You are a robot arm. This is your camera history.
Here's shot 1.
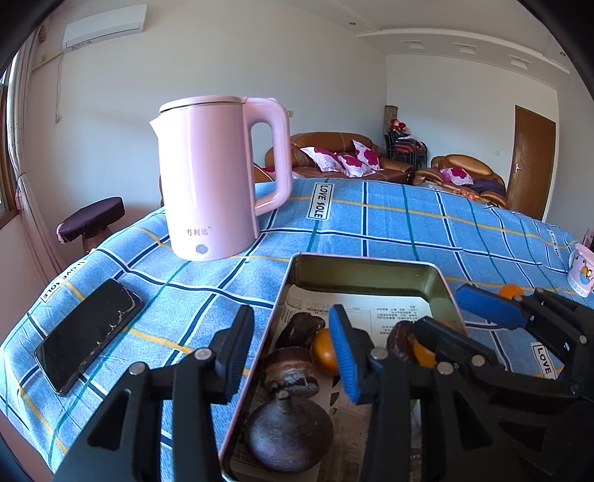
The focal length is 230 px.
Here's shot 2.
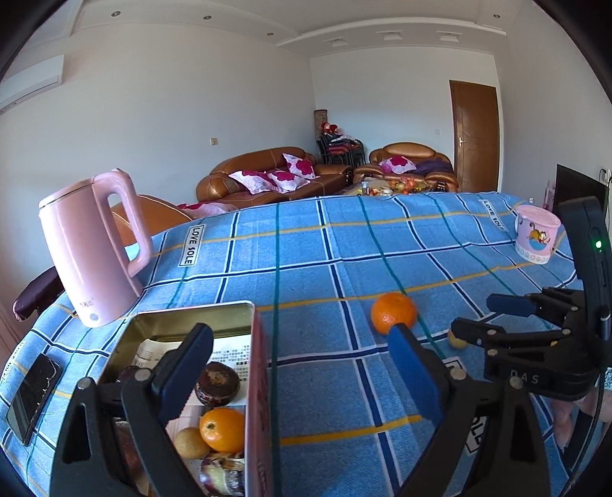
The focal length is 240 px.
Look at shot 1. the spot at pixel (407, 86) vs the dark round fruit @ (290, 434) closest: the dark round fruit @ (290, 434)
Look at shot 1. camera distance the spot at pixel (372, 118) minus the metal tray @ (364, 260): 313.1 cm
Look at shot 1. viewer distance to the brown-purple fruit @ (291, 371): 12.7 cm
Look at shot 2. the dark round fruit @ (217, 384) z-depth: 15.8 cm
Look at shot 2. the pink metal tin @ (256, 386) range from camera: 14.2 cm
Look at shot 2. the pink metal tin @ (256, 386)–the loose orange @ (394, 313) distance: 13.6 cm
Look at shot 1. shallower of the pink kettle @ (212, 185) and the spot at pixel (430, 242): the pink kettle @ (212, 185)
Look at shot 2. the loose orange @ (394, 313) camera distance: 20.0 cm
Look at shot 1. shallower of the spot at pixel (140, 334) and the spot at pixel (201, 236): the spot at pixel (140, 334)
